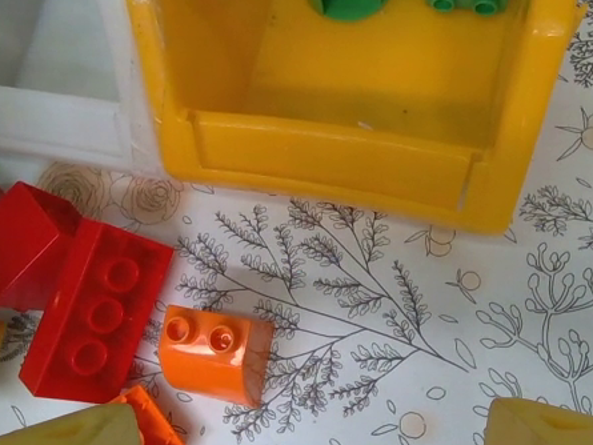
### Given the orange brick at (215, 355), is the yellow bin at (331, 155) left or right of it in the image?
right

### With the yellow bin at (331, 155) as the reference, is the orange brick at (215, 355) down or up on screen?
down

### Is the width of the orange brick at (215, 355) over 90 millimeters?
no

